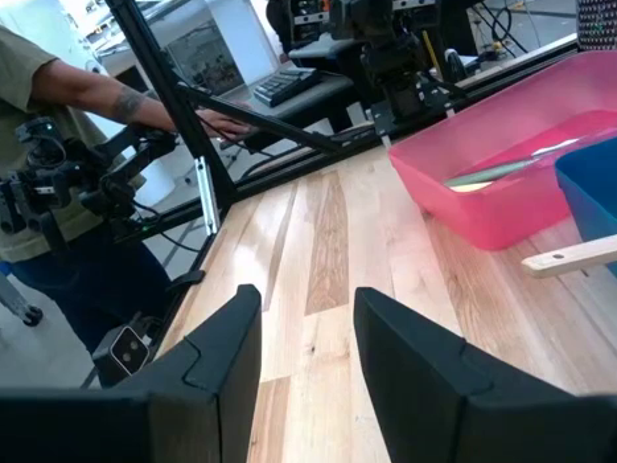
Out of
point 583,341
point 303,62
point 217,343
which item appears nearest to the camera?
point 217,343

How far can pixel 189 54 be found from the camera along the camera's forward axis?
16.136 feet

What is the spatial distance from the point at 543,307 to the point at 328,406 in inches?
6.66

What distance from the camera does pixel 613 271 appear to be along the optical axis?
0.31 m

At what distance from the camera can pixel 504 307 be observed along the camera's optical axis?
331 millimetres

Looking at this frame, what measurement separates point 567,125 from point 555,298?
0.30 m

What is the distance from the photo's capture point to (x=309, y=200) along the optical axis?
2.221 feet

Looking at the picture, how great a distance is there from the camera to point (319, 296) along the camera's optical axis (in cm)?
44.1

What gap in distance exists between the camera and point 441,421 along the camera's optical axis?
66 millimetres

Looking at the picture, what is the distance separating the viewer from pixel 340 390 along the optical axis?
32.4 centimetres

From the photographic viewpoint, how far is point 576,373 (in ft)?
0.87

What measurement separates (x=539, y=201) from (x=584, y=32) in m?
0.38

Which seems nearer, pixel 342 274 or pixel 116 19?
pixel 342 274

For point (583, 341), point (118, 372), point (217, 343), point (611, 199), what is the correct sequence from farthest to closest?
point (118, 372)
point (611, 199)
point (583, 341)
point (217, 343)

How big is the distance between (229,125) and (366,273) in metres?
0.51

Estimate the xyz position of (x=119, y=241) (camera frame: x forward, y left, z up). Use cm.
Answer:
(90.4, 41.4, -2.2)

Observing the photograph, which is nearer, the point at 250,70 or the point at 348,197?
the point at 348,197

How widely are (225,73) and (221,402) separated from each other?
542.6cm

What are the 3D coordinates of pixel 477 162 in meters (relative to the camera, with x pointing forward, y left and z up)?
(0.535, -0.203, 0.084)

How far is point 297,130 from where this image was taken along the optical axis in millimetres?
768

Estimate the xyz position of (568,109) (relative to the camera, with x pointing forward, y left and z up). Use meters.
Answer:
(0.531, -0.307, 0.145)

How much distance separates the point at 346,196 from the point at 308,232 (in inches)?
3.61

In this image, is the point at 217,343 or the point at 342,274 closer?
the point at 217,343
